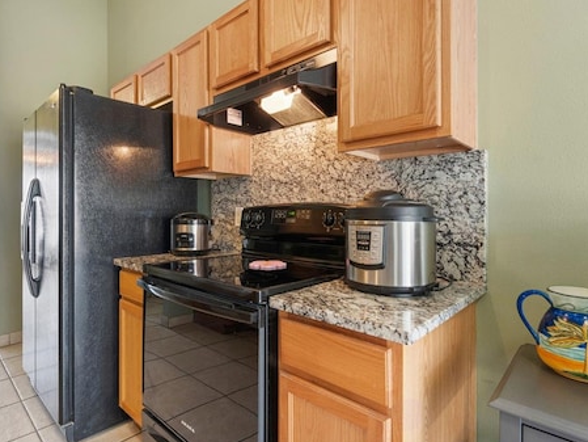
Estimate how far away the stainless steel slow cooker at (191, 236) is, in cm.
205.3
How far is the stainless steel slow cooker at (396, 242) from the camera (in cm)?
105.2
